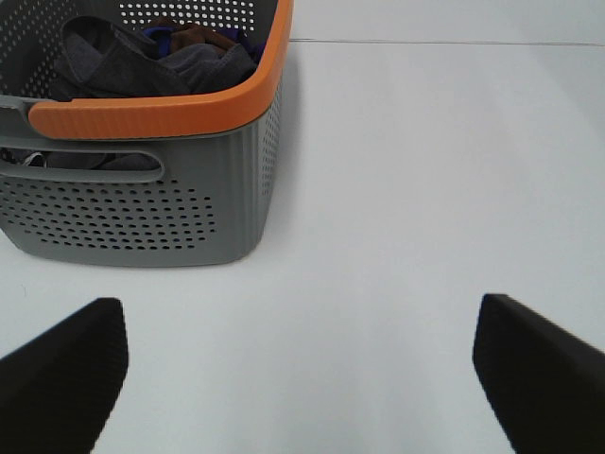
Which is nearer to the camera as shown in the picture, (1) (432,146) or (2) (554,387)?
(2) (554,387)

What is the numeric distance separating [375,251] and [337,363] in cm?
12.0

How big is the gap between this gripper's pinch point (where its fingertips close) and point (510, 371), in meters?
0.050

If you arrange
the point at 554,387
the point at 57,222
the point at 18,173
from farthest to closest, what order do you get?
the point at 57,222 → the point at 18,173 → the point at 554,387

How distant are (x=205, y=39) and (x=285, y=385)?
0.403 meters

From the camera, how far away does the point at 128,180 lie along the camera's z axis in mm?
323

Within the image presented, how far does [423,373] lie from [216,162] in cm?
22.8

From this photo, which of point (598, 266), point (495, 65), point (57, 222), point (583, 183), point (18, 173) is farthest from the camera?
point (495, 65)

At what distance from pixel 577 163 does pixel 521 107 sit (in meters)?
0.110

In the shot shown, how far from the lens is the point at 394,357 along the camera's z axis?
1.240 ft

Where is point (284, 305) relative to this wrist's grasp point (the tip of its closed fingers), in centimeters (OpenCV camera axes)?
(-1.4, 5.5, 28.5)

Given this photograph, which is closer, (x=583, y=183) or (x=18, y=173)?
(x=18, y=173)

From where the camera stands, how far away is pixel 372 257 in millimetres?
443

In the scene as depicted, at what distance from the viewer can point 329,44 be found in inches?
27.63

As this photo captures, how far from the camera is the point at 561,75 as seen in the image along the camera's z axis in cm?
66.6

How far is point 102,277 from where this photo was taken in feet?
1.375

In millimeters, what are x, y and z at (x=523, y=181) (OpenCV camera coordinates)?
(246, -28, 520)

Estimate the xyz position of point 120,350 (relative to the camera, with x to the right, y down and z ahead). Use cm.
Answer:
(-4.4, 3.5, 11.6)

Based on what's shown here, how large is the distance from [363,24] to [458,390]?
580mm

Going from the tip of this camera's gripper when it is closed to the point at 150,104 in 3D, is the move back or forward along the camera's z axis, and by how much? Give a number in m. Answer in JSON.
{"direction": "forward", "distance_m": 0.156}

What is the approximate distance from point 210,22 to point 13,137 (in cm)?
37.3

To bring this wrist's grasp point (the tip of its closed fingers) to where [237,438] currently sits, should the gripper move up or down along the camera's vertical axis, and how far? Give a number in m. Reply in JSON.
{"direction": "down", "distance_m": 0.133}

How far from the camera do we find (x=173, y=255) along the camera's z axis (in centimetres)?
40.8

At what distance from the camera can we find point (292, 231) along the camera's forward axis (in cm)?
46.1

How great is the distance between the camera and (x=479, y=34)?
29.08 inches

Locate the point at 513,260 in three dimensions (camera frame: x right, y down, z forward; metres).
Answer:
(0.202, 0.052, 0.446)
